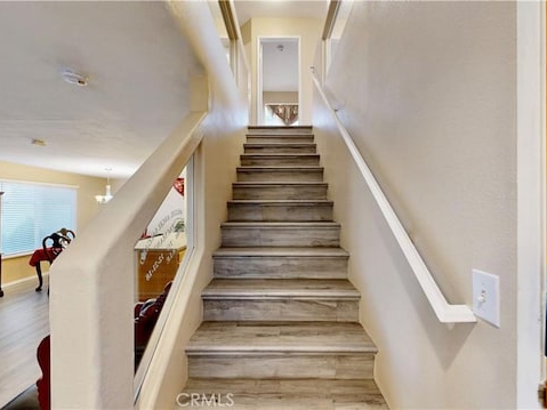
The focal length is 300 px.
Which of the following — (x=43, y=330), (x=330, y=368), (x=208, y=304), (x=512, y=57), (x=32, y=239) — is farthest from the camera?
(x=32, y=239)

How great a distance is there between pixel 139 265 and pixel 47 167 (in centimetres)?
616

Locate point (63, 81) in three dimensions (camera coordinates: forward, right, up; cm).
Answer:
(188, -128, 75)

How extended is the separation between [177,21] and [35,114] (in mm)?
2056

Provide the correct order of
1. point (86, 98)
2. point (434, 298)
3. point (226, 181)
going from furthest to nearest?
1. point (226, 181)
2. point (86, 98)
3. point (434, 298)

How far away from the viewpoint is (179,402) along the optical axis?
1.34 m

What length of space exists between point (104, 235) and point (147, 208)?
0.22 metres

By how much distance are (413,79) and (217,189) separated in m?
1.57

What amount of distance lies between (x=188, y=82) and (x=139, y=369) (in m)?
1.56

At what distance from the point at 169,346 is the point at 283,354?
53cm

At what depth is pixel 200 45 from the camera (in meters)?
1.63

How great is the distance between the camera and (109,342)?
0.81 m

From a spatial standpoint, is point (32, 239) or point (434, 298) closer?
point (434, 298)

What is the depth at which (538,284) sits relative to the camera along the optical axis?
1.88 feet

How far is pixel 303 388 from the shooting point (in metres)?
1.41

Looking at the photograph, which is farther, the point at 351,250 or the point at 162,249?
the point at 351,250

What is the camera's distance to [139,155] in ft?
15.4

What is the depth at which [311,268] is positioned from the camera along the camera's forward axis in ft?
6.77

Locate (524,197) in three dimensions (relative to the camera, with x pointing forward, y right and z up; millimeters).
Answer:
(592, 500, 16)

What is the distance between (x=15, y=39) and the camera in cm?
142

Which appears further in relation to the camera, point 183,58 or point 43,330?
point 43,330

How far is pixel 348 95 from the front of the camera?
2.16 m

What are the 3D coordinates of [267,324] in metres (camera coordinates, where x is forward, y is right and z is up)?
(1.70, -0.03, -0.67)
